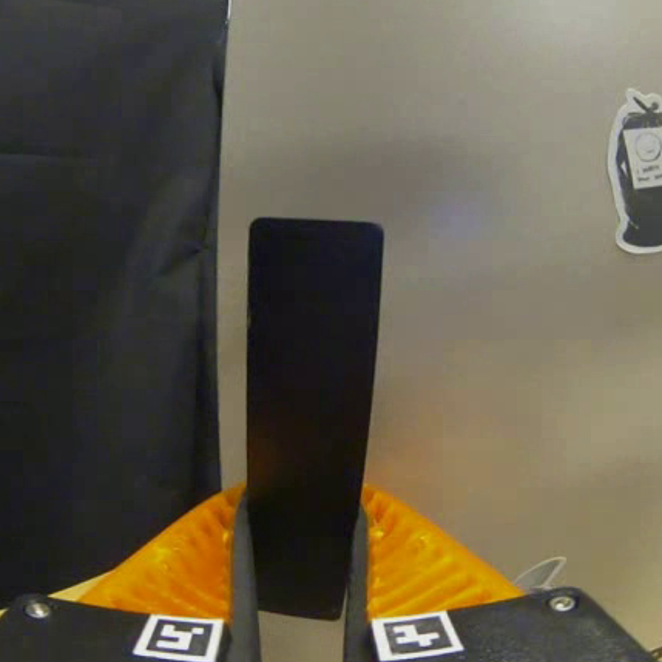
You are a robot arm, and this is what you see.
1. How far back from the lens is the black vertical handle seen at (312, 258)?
11.1 centimeters.
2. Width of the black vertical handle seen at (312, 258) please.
3.0 centimeters.
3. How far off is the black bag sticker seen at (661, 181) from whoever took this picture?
11.6 centimeters.
